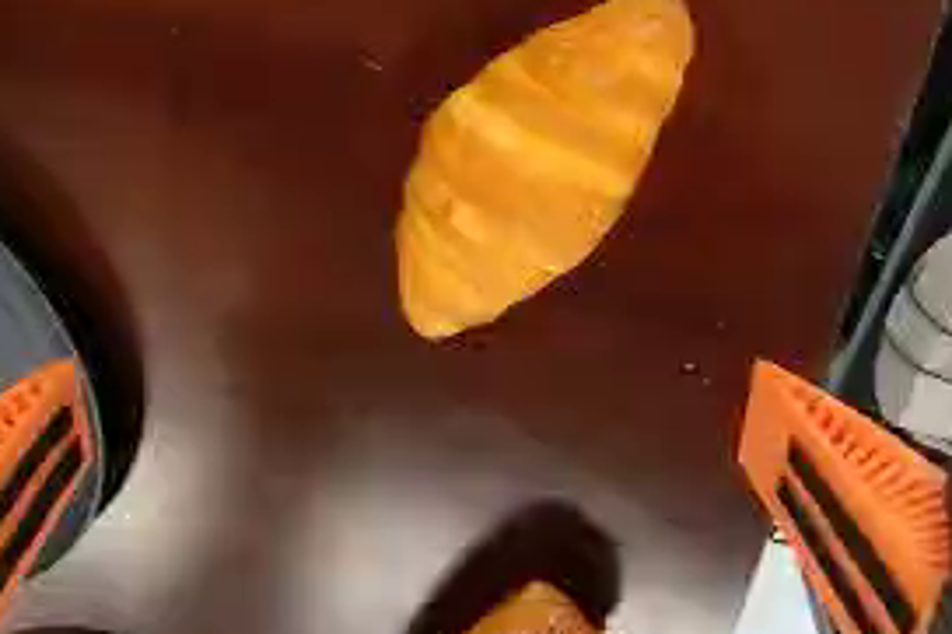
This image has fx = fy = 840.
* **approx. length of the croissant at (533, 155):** 12.1 centimetres
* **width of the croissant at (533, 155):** 6.2 centimetres
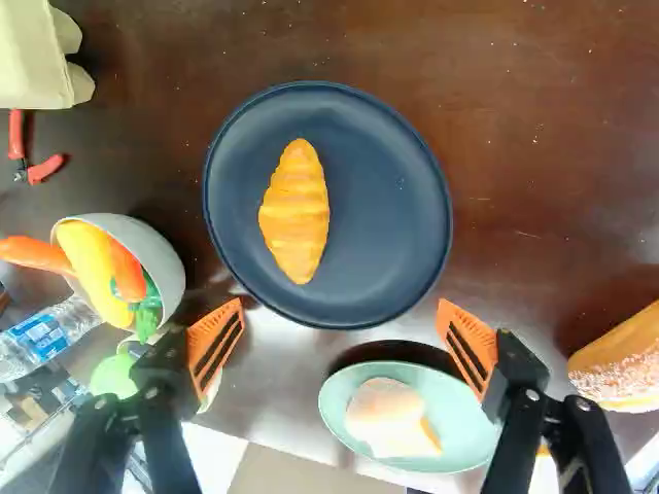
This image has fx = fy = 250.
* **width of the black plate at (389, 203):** 24.4 centimetres
